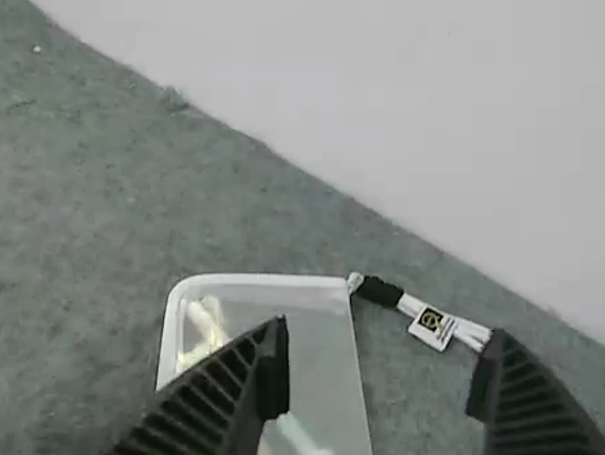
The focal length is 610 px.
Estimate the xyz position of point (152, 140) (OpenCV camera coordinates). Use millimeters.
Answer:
(-128, -75, 530)

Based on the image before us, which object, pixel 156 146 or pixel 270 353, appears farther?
pixel 156 146

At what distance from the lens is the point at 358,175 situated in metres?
0.539

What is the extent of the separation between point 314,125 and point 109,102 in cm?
18.7

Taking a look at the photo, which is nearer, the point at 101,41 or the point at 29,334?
the point at 29,334

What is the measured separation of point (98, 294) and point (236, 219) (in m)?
0.120

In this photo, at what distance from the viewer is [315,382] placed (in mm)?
378

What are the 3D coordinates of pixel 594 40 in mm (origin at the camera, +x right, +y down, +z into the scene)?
(188, -120, 383)

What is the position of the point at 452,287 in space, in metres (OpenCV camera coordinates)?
(0.115, 0.046, 0.465)

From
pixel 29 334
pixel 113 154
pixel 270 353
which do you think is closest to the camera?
pixel 270 353

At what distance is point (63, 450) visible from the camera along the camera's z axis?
0.327 meters

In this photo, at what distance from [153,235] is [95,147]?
11.5cm

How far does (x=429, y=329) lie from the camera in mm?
421

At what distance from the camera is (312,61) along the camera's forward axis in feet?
1.626

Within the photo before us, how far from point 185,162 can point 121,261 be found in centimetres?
12.5

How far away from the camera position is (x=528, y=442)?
9.2 centimetres

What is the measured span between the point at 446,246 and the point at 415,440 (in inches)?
8.32

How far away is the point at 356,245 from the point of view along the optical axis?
18.88 inches

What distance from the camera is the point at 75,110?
541mm

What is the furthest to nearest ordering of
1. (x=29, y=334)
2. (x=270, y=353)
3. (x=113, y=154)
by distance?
(x=113, y=154) > (x=29, y=334) > (x=270, y=353)

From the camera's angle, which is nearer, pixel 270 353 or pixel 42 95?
pixel 270 353

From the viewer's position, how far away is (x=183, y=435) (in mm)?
94

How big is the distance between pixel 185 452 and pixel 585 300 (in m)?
0.470
